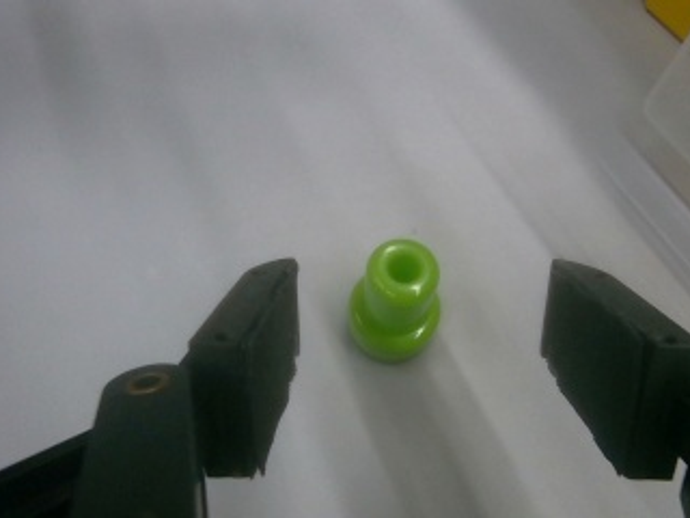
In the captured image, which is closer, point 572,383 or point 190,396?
point 190,396

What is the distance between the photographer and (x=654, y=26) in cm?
20.6

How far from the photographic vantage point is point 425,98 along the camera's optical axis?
0.186 meters

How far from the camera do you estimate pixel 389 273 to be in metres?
0.111

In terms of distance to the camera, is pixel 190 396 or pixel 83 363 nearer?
pixel 190 396

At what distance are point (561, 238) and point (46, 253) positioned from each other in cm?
16.9

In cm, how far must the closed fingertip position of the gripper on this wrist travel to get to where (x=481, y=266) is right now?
4.9

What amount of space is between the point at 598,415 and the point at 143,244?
0.138 metres

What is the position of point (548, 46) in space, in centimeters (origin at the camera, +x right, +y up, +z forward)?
(9.0, 9.4, 20.0)

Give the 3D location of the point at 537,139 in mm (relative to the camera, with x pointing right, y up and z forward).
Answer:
(75, 46, 176)

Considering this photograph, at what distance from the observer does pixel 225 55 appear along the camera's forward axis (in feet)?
0.646

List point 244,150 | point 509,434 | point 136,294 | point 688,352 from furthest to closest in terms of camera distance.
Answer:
point 244,150
point 136,294
point 509,434
point 688,352

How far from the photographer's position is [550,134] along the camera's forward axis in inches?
6.98

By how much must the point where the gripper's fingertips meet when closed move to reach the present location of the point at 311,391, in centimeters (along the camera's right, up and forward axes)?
(-2.6, -3.1, 2.3)

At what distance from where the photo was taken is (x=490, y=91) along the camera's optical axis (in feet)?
0.616

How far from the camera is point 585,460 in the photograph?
4.91 inches

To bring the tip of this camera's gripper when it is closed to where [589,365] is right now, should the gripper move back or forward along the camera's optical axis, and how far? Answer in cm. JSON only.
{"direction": "back", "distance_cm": 3.1}

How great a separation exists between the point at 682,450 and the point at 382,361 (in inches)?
3.25

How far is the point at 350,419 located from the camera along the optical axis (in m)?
0.131

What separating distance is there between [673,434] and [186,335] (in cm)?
12.3

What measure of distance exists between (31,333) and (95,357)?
21 millimetres

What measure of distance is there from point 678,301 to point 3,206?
22.5cm

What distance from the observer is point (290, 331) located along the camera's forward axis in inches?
3.62

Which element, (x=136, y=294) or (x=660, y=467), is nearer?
(x=660, y=467)

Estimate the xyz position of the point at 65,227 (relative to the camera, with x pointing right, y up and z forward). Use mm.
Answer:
(-91, 10, 159)

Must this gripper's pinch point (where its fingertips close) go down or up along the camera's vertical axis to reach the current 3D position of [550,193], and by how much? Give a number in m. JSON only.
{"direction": "up", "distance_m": 0.030}

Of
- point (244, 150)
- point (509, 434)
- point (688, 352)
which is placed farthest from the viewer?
point (244, 150)
